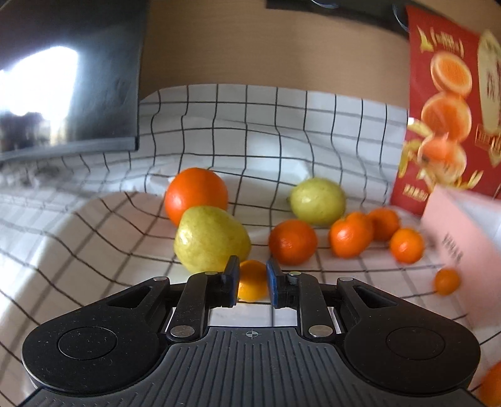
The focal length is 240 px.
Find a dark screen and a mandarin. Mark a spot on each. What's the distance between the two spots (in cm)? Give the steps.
Dark screen: at (72, 78), depth ≈ 20.6 cm
Mandarin: at (293, 246), depth ≈ 20.4 cm
Offset in the image plane ≈ 34.0 cm
Depth offset = 20.6 - 20.4 = 0.2 cm
Total distance = √(offset in the image plane² + depth offset²) = √(34.0² + 0.2²) = 34.0 cm
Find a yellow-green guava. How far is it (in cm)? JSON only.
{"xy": [211, 239], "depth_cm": 17.5}
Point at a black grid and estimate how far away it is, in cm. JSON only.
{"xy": [94, 238], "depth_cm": 20.0}
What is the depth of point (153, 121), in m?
0.319
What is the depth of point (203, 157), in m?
0.331
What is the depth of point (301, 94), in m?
0.334
